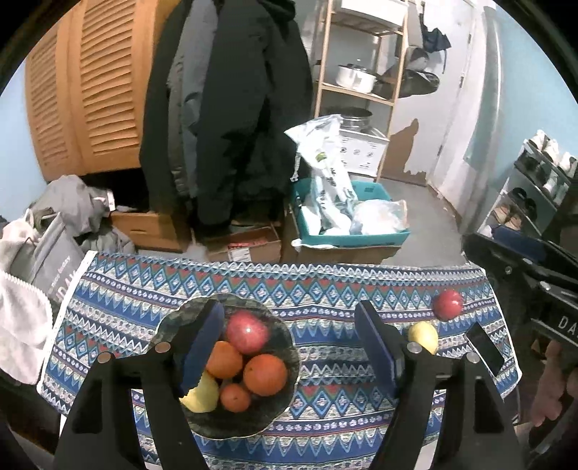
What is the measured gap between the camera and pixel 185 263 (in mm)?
430

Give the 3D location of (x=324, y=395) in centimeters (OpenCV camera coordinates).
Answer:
(5.6, 23.3, 27.9)

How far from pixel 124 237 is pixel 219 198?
0.574 meters

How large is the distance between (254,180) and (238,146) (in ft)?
0.523

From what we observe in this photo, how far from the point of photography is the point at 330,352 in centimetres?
33.4

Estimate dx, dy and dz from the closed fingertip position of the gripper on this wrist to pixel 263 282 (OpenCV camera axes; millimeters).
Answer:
(-47, 41, 297)

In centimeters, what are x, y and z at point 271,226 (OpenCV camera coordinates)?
(-6.1, -7.0, 86.4)

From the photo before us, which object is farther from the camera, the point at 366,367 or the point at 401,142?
the point at 401,142

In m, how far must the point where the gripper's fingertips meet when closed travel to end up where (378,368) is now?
0.069

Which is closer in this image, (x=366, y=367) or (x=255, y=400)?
(x=255, y=400)

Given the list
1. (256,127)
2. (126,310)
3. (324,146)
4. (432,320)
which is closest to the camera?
(126,310)

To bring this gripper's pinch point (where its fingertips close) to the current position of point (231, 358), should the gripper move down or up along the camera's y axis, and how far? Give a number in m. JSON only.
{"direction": "down", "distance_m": 0.132}

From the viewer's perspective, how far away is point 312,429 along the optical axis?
240 millimetres

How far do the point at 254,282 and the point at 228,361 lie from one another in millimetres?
175

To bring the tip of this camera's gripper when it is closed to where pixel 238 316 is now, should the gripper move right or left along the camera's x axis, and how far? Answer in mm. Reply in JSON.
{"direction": "left", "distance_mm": 73}

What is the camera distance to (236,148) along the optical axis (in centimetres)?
50.4

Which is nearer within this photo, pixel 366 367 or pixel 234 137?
pixel 366 367

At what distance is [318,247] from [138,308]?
1.530 feet

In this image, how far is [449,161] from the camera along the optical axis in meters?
1.424

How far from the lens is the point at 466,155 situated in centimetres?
123.9

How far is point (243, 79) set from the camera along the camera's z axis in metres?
0.409

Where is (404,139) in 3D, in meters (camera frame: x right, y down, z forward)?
(0.938, -0.832, 1.451)

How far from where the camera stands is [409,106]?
1.242m

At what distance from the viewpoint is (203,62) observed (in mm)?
363

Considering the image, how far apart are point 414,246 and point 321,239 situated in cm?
85.2

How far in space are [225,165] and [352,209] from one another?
1.263 feet

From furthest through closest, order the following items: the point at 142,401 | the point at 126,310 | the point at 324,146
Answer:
the point at 324,146
the point at 126,310
the point at 142,401
